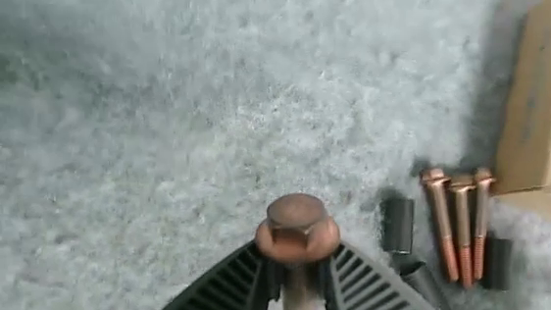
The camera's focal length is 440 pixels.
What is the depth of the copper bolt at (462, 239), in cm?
29.7
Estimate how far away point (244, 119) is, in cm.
27.9
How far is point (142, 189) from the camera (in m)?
0.26
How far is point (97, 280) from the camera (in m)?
0.24
